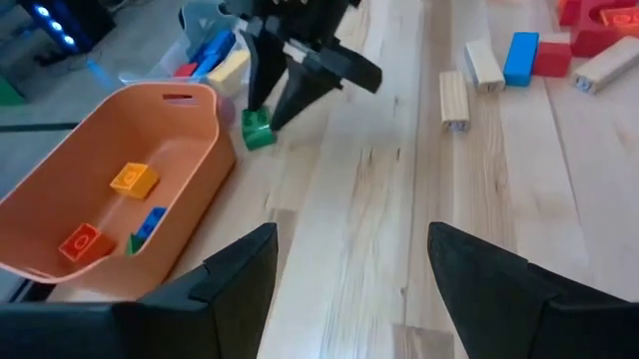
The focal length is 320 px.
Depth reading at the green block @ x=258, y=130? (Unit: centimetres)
35.4 centimeters.
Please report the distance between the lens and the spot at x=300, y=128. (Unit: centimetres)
36.6 centimeters.
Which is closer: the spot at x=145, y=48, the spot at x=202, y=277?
The spot at x=202, y=277.
